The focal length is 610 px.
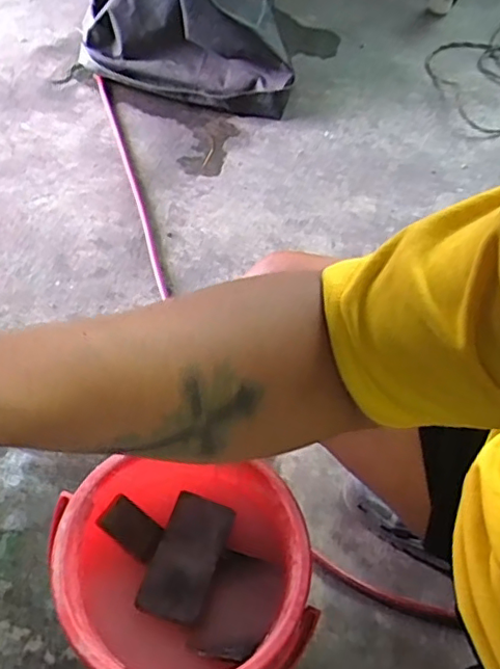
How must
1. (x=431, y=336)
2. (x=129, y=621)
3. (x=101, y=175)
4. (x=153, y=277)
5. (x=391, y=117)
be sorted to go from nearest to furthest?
(x=431, y=336), (x=129, y=621), (x=153, y=277), (x=101, y=175), (x=391, y=117)

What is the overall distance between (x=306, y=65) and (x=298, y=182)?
41.5 cm

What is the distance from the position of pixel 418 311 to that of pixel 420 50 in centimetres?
152.5

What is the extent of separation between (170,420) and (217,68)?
1261mm

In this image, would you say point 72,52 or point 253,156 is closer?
point 253,156

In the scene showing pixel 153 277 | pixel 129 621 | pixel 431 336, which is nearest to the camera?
pixel 431 336

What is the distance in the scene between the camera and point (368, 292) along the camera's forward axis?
0.32 meters

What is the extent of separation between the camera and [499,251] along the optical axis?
269 millimetres

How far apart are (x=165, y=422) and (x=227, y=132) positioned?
1190 mm

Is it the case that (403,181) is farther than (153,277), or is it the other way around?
(403,181)

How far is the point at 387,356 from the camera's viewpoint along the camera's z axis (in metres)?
0.31

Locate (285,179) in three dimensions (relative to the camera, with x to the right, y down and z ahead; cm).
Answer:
(7.2, -31.5, 125.4)

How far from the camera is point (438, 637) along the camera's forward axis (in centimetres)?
77.9

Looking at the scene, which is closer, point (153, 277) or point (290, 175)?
point (153, 277)

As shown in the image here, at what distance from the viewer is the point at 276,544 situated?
25.38 inches

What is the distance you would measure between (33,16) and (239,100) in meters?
0.63

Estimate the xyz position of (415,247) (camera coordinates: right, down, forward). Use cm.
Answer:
(8.4, -4.4, 31.6)

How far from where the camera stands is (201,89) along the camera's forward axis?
4.522ft

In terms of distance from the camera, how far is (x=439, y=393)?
31.1 cm

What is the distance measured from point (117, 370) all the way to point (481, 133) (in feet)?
4.46

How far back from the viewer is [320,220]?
1193mm

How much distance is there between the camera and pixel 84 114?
4.487ft

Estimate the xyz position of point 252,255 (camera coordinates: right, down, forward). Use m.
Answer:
(0.005, -0.146, 1.133)
